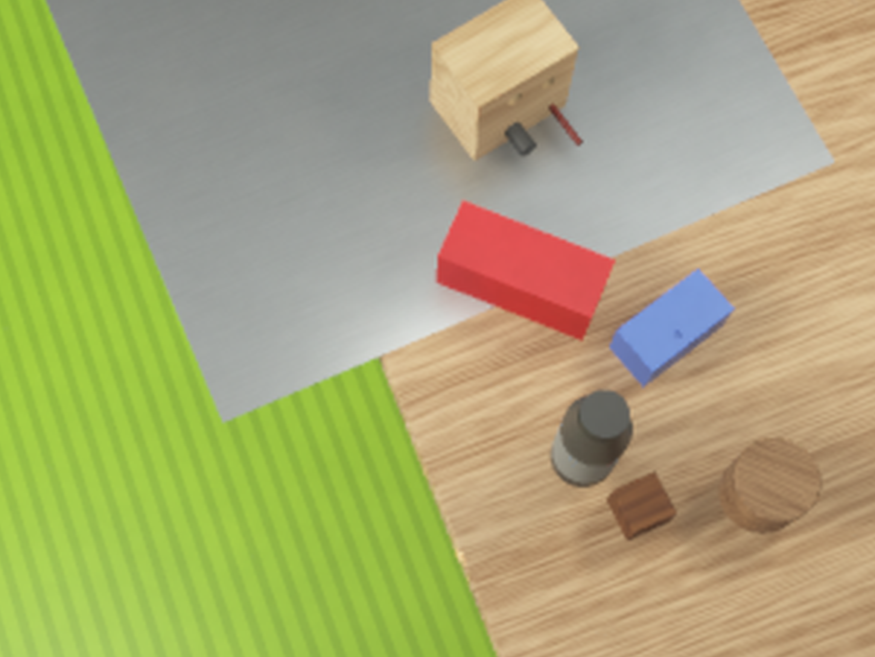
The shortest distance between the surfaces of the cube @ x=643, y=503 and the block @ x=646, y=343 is 66 mm.
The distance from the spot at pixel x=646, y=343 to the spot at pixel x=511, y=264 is 104 mm.
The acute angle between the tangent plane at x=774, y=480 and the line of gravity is 90°.
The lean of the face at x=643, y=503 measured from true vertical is 89°.
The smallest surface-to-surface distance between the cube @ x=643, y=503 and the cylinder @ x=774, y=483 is 38 mm.
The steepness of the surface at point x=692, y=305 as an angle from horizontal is 0°.
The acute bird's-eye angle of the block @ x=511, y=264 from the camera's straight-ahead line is 69°.
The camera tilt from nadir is 20°.
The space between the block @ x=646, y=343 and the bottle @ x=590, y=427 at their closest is 43 mm.
